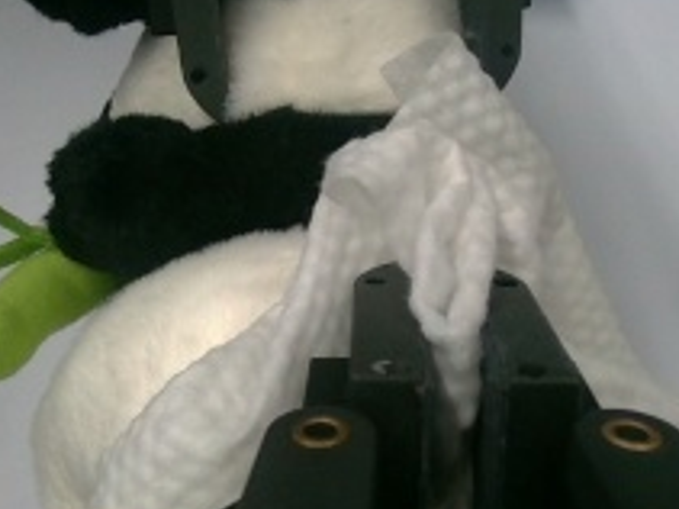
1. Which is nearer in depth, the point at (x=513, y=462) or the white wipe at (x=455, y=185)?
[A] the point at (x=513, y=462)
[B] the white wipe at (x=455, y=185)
A
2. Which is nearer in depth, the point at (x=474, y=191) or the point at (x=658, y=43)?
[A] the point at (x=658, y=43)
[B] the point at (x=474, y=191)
B
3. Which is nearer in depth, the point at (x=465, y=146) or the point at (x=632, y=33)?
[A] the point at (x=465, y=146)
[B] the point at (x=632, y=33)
A
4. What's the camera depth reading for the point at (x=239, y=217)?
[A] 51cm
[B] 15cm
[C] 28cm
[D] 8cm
B
